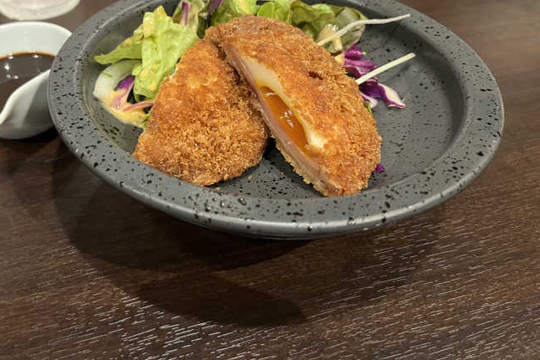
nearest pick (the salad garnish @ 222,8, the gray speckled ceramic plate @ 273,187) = the gray speckled ceramic plate
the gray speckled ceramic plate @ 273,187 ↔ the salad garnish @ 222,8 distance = 10.9cm
